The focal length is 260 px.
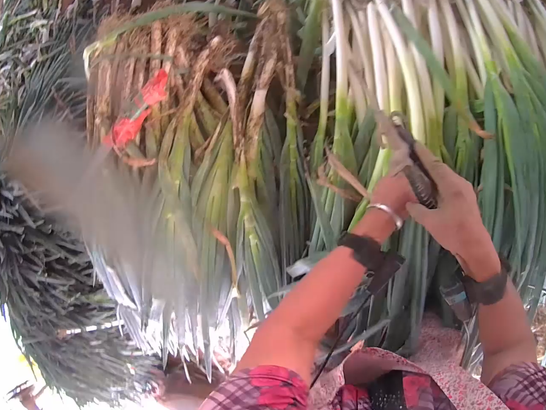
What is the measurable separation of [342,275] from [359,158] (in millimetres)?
272

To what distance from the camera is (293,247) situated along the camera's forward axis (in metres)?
0.645

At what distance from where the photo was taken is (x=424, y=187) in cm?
28.8

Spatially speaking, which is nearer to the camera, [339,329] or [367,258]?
[367,258]

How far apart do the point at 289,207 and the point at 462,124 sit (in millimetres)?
436

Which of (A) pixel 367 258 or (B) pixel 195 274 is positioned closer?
(A) pixel 367 258

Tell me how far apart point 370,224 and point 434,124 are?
0.809 ft

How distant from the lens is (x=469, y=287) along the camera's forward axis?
25.7cm

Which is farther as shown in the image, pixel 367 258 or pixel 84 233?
pixel 84 233

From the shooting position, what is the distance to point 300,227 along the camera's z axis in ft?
2.139

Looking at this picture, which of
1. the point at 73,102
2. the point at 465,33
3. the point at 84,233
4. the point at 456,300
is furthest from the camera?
the point at 73,102

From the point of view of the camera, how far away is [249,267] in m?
0.595

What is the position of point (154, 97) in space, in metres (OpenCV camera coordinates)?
(-0.212, -0.193, 0.407)

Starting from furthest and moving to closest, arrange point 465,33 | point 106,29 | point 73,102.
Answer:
point 73,102, point 106,29, point 465,33

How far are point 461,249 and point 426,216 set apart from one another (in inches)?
2.47

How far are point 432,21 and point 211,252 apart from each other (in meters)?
0.702

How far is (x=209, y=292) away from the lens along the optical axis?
0.600 metres

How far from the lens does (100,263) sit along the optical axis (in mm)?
578

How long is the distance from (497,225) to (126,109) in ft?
2.371

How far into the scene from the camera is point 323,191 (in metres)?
0.536

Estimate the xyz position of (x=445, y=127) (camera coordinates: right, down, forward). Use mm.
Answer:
(329, -141, 400)

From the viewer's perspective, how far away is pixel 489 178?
0.343 meters

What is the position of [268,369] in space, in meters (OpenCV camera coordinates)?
(-0.002, 0.163, 0.223)
